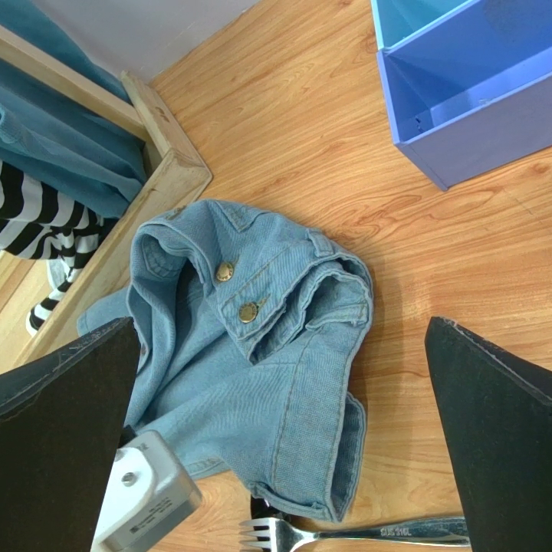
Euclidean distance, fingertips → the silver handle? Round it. 21 cm.
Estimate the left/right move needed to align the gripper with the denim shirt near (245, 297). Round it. Left by 3 cm.
